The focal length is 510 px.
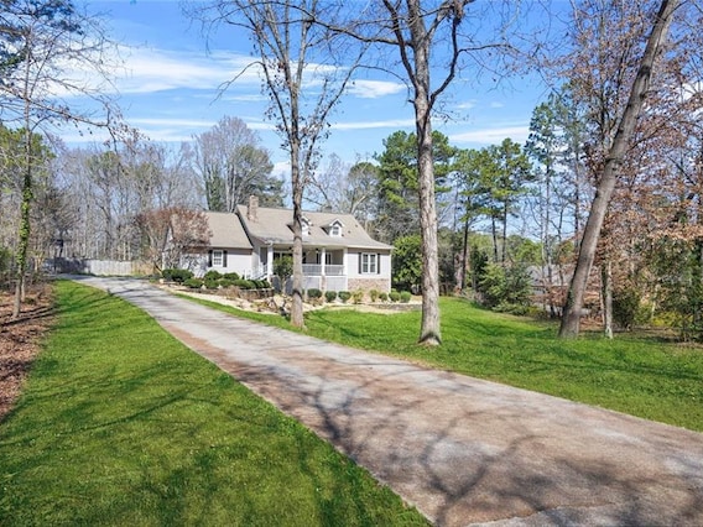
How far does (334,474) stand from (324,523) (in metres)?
0.63

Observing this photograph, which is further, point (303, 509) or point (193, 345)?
point (193, 345)

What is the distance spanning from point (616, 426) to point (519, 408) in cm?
91

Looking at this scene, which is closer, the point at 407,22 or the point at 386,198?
the point at 407,22

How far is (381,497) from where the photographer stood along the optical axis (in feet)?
10.8

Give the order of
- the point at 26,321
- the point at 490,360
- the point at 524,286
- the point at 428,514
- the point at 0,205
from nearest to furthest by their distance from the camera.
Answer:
1. the point at 428,514
2. the point at 490,360
3. the point at 26,321
4. the point at 0,205
5. the point at 524,286

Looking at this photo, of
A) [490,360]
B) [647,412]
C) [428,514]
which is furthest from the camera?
[490,360]

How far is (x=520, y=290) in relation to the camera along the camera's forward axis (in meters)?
31.6

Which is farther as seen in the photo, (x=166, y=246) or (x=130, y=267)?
(x=130, y=267)

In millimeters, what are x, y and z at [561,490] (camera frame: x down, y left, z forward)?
(1481, -1368, 3360)

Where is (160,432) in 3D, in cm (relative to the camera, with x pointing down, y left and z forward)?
(153, 173, 464)

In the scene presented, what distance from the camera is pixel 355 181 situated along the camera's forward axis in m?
49.8

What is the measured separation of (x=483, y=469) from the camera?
3.68 metres

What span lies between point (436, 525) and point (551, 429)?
2149 mm

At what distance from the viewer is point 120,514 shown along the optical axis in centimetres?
316

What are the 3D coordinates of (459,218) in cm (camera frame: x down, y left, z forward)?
(-385, -923, 4385)

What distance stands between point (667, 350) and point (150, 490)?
9697mm

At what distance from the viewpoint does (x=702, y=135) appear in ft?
51.4

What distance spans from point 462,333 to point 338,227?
20.2m

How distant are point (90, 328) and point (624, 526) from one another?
13.0 meters

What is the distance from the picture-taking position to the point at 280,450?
4156mm

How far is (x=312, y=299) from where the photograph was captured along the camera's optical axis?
2884 centimetres

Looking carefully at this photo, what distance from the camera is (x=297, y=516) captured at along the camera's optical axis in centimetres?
312
